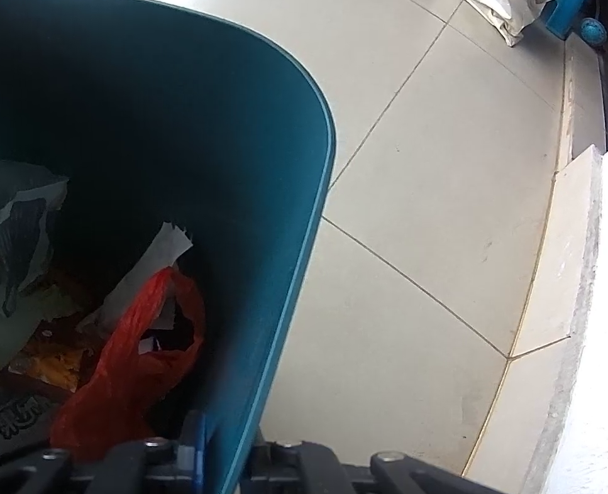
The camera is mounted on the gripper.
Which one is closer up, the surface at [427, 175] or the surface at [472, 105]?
the surface at [427, 175]
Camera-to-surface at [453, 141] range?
about 61 centimetres
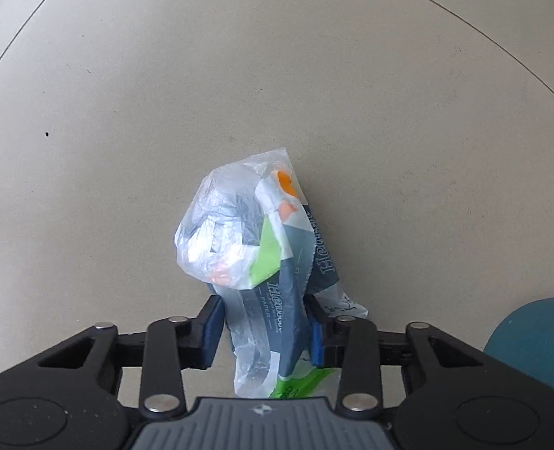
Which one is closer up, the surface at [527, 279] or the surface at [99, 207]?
the surface at [99, 207]
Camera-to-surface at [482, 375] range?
about 6 centimetres
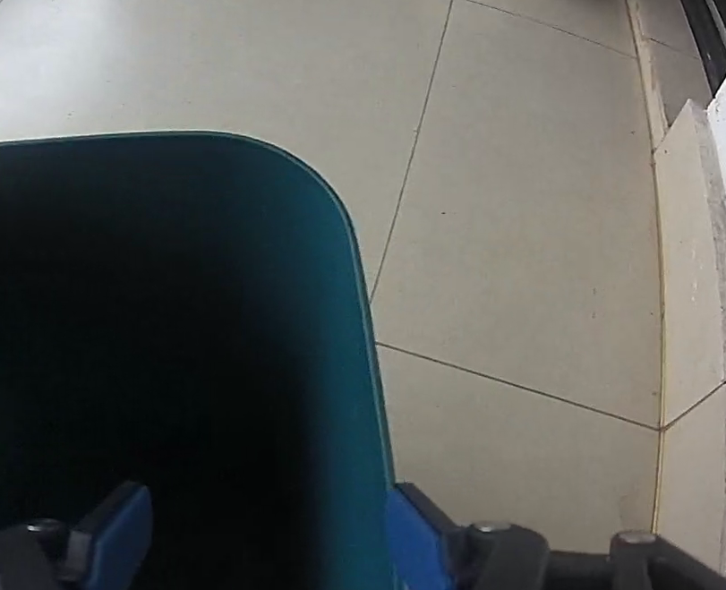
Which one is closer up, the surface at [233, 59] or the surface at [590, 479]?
the surface at [590, 479]
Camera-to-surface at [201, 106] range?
about 65 centimetres
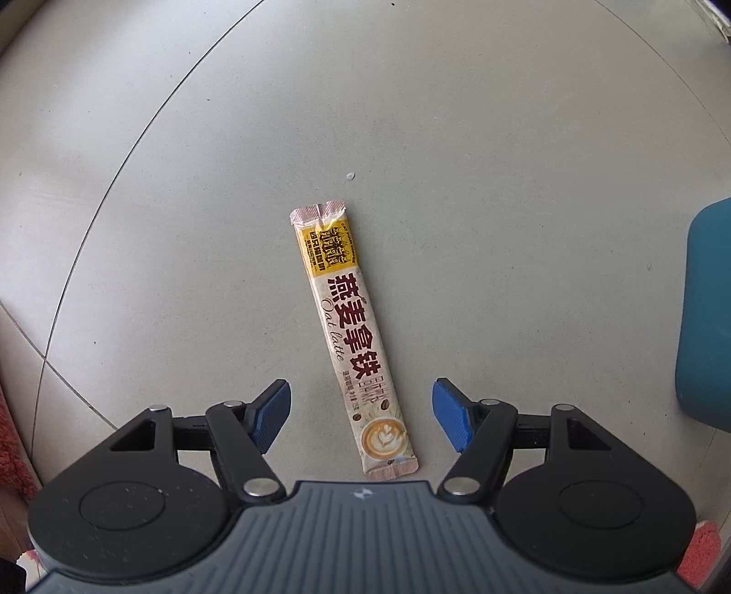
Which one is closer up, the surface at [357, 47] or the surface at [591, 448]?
the surface at [591, 448]
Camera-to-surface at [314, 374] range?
about 16 centimetres
